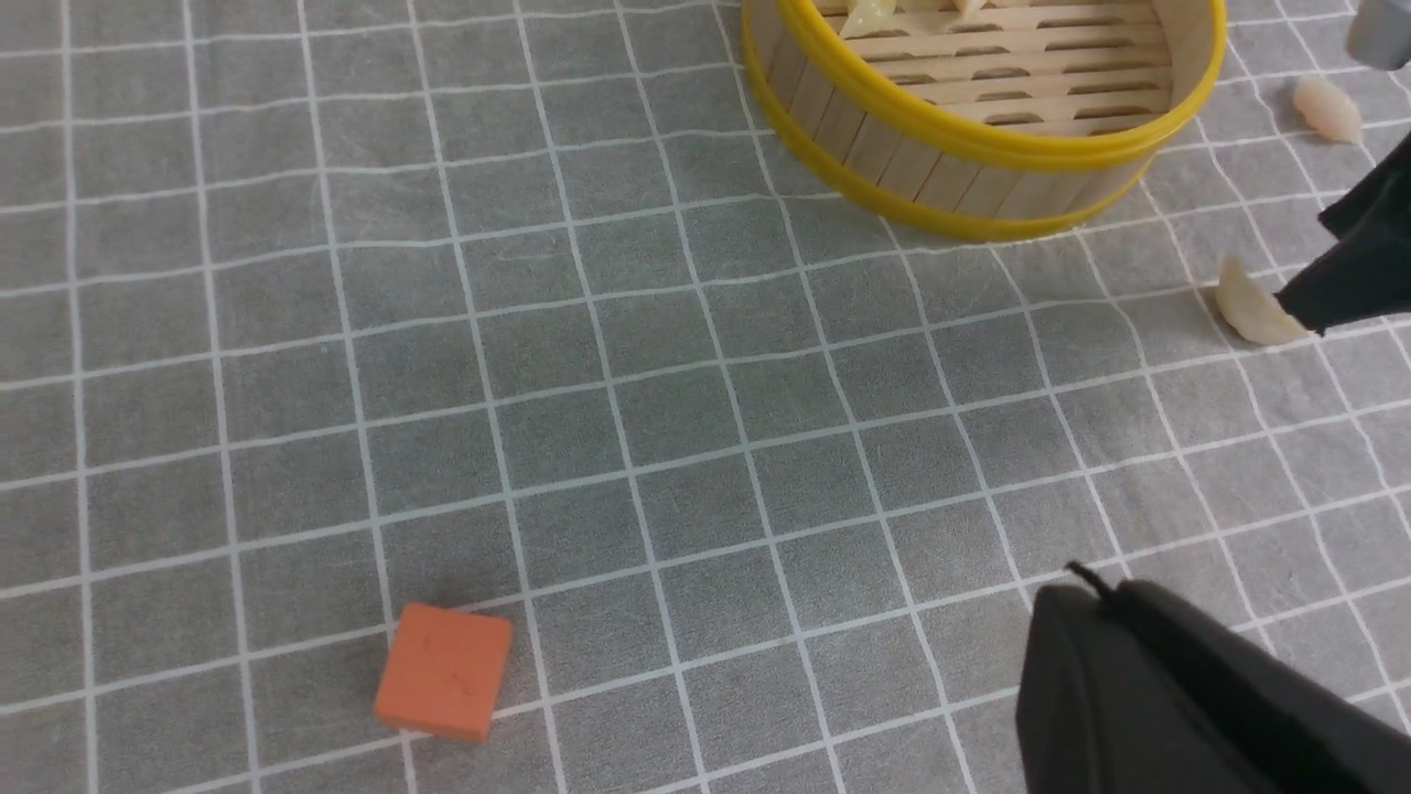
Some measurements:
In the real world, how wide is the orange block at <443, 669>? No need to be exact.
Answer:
0.04 metres
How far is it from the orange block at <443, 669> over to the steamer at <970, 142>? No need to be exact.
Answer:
0.29 metres
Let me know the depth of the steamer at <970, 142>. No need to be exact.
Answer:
0.41 metres
